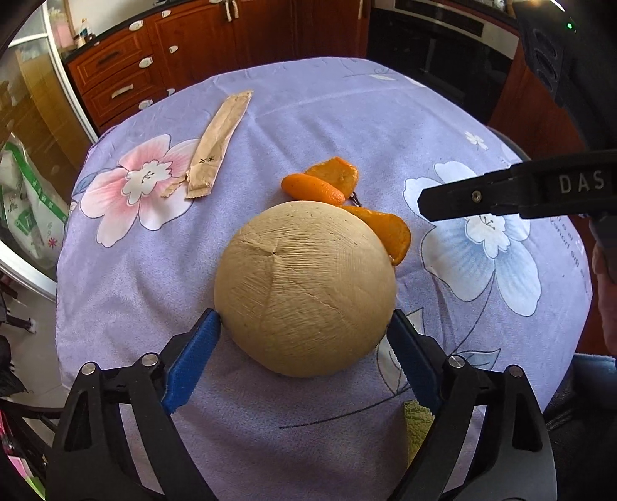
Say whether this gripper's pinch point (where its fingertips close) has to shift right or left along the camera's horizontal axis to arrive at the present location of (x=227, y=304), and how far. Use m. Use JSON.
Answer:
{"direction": "left", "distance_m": 0.035}

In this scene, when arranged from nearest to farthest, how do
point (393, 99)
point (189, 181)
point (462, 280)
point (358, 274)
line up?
point (358, 274), point (462, 280), point (189, 181), point (393, 99)

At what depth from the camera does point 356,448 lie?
0.304 feet

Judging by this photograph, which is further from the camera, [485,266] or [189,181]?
[189,181]

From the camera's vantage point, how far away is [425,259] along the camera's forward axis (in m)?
0.148

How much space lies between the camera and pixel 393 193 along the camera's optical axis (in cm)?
17.7

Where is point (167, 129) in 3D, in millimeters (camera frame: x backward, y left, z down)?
(-246, 177, -161)

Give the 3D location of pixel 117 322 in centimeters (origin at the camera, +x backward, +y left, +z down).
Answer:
(-12.6, 13.2, 5.1)

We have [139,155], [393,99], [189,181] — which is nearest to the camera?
[189,181]

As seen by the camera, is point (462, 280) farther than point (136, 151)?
No

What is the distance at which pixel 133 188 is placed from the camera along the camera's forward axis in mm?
193

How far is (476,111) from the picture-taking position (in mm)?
549

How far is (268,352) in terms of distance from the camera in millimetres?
98

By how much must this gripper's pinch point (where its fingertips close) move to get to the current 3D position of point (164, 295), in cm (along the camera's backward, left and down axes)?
(-0.7, 9.2, -0.5)

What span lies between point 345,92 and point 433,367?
0.338 meters

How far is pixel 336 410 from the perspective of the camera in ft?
0.345

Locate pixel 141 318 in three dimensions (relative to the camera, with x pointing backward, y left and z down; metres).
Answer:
(-0.129, 0.109, 0.046)

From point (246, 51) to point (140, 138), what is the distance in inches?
43.32

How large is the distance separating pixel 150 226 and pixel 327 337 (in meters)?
0.166

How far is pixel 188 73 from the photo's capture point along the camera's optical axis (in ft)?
2.730

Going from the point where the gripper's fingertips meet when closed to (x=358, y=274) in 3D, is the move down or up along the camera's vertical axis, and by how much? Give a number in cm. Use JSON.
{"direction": "up", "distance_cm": 2.5}

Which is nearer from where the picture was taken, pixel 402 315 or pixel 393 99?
pixel 402 315

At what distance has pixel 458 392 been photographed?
52 mm

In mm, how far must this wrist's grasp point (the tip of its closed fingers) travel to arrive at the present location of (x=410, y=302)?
68

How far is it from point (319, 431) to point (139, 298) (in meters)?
0.143

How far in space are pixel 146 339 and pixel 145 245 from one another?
75 millimetres

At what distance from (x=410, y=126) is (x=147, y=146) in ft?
1.041
